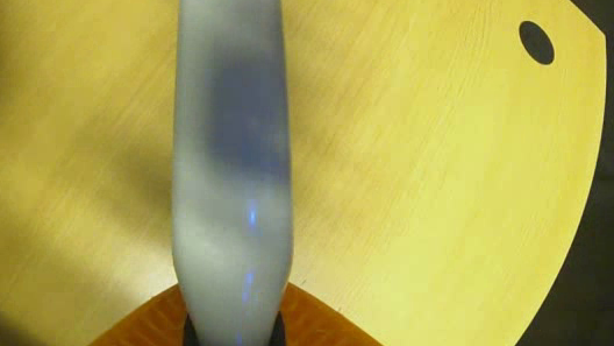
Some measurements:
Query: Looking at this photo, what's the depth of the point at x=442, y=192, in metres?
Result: Roughly 0.222 m.
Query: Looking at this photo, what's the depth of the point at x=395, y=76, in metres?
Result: Roughly 0.222 m.
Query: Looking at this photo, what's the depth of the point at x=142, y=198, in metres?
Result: Roughly 0.186 m.
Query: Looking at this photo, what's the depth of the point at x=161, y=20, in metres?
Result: Roughly 0.194 m.
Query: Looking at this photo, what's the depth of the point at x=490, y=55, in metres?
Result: Roughly 0.240 m.
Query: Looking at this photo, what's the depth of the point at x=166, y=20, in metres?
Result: Roughly 0.194 m.
